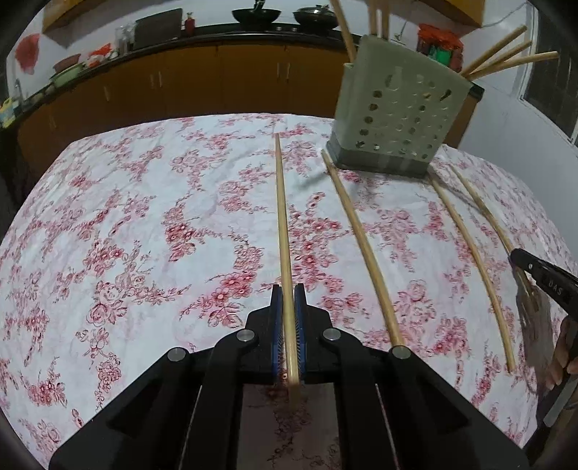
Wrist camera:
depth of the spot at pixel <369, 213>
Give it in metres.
0.189 metres
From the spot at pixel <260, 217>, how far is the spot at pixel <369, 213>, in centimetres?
9.5 centimetres
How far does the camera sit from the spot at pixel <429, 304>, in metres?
0.136 metres
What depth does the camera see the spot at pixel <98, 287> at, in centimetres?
11.5 centimetres
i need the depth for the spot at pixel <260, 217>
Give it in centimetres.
17.2 centimetres
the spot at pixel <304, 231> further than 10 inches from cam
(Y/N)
N
